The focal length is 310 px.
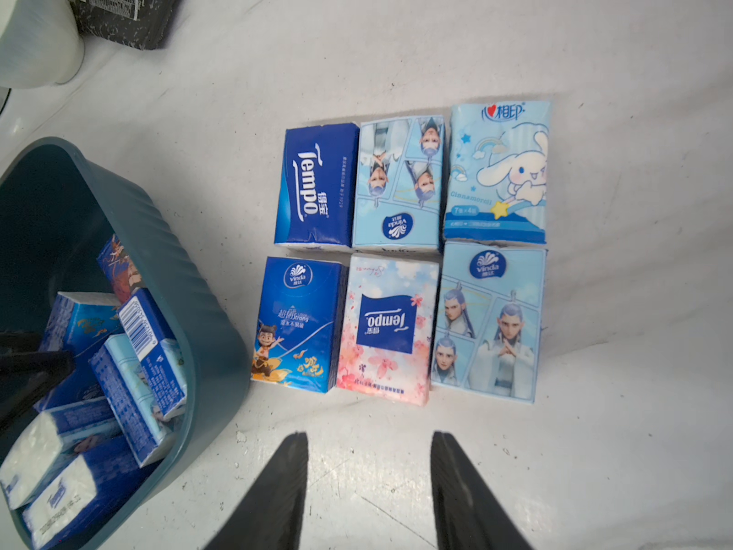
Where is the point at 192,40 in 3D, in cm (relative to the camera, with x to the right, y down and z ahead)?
(-15.7, -19.8, 27.9)

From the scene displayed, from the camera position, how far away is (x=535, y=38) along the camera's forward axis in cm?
19.2

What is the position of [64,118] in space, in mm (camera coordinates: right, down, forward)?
(-316, -153, 323)

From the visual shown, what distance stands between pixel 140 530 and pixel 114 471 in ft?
0.383

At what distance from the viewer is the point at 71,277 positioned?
0.284 metres

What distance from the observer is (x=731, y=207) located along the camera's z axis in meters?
0.155

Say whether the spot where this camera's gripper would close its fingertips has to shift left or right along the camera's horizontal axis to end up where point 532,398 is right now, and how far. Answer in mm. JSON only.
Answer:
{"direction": "right", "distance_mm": 80}

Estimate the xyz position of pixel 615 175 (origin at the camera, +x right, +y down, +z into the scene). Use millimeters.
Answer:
(140, -52, 172)

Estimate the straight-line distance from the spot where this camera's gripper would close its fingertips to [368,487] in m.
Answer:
0.124

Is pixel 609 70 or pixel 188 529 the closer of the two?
pixel 609 70

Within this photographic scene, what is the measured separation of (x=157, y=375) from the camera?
0.181 m

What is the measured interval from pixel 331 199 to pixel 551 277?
0.136m

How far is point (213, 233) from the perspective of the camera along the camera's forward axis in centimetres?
24.9

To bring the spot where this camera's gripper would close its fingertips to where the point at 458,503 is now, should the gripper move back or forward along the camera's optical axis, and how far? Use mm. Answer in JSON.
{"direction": "back", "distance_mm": 26}

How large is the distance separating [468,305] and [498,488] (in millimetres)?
101

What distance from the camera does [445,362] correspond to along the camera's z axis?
16.2cm

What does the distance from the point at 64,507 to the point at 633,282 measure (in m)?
0.322

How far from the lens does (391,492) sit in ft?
0.623

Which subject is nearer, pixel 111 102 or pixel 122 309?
pixel 122 309

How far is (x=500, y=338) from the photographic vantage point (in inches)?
6.11

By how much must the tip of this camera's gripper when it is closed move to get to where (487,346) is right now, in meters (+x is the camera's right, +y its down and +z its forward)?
(0.060, -0.017, 0.061)

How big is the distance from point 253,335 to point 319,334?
0.236ft

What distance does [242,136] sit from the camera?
250 millimetres

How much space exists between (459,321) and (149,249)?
0.650 feet

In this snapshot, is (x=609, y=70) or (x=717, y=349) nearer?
(x=717, y=349)

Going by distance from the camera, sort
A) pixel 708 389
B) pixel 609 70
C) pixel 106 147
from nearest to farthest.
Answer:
pixel 708 389, pixel 609 70, pixel 106 147

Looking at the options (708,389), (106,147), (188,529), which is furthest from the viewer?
(106,147)
